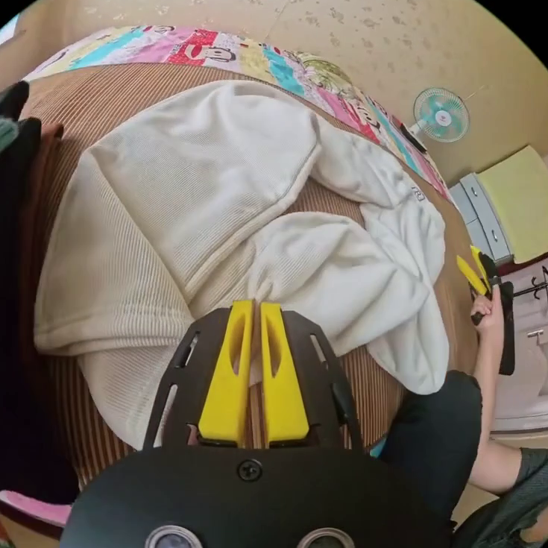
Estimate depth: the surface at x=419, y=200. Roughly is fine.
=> Around 51 centimetres
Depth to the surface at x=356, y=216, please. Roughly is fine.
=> Around 37 centimetres
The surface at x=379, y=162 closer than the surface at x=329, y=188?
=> No
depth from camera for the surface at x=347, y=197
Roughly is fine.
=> Around 37 centimetres
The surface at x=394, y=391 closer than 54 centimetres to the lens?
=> Yes
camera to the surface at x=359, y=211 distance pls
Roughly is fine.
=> Around 39 centimetres
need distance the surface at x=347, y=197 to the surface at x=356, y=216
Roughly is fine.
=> Around 4 centimetres
